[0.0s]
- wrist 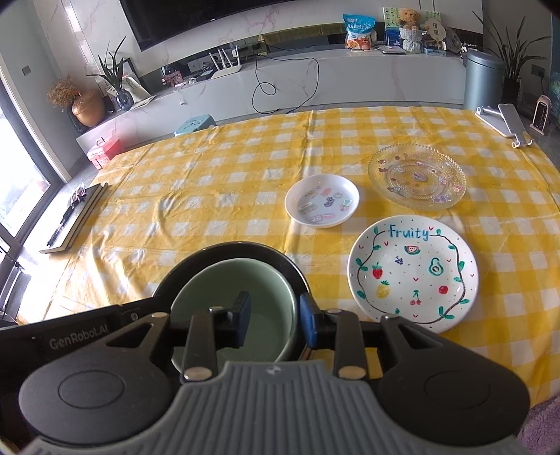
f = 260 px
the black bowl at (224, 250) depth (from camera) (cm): 19.1
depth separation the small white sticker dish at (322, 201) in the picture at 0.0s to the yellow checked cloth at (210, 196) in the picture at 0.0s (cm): 7.6
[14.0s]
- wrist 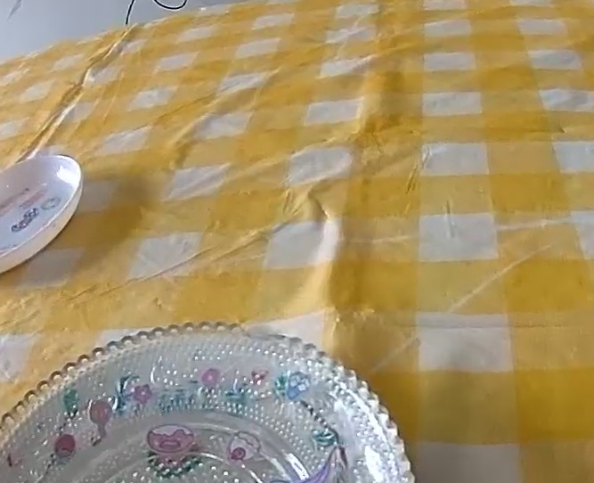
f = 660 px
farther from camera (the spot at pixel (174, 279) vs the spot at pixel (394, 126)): spot at pixel (394, 126)
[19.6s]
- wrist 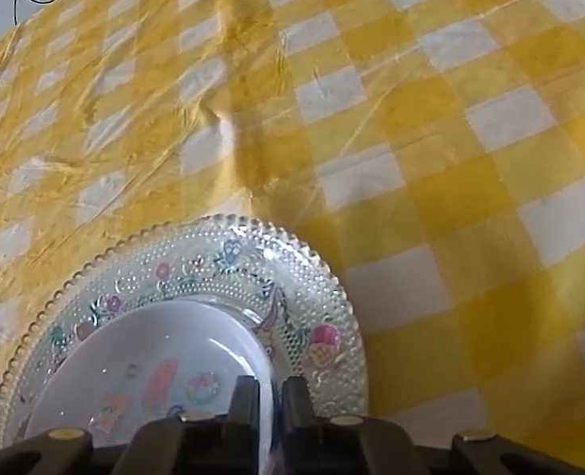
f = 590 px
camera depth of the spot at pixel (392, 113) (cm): 25.1
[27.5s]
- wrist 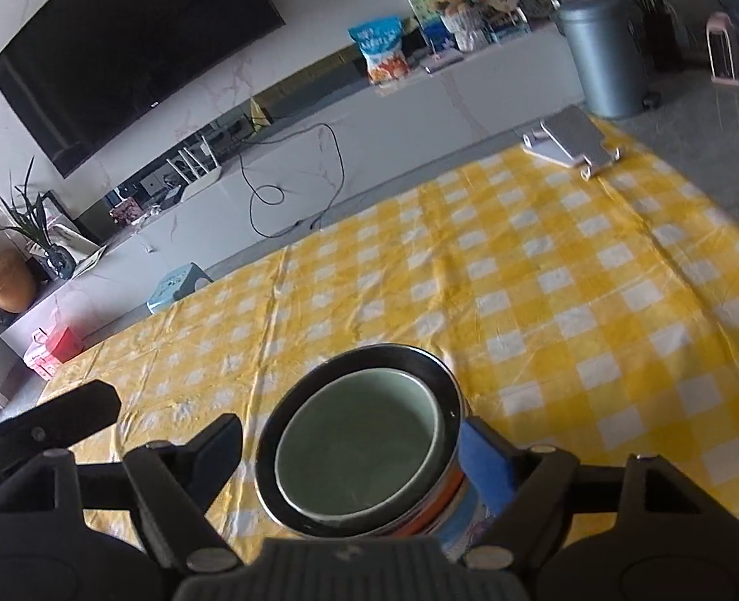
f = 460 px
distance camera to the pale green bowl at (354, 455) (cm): 27.1
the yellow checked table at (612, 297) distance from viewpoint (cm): 37.7
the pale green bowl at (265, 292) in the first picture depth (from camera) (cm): 16.8
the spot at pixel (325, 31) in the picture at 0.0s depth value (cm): 129.9
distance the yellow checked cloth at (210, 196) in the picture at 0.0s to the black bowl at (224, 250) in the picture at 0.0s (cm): 25.5
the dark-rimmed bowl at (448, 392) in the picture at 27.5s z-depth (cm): 24.8
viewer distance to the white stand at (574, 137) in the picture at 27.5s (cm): 52.3
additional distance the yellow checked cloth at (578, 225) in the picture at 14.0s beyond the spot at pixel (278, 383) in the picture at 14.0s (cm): 7.0
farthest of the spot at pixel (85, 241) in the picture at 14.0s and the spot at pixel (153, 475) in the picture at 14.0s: spot at pixel (85, 241) in the picture at 14.0s
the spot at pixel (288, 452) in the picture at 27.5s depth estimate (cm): 26.7
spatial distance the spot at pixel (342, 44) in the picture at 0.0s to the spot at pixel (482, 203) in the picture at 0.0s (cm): 163.0
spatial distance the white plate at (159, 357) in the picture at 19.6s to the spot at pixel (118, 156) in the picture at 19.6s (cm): 16.6
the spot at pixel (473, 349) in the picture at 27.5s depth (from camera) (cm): 41.4
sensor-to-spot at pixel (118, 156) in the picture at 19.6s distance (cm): 31.8
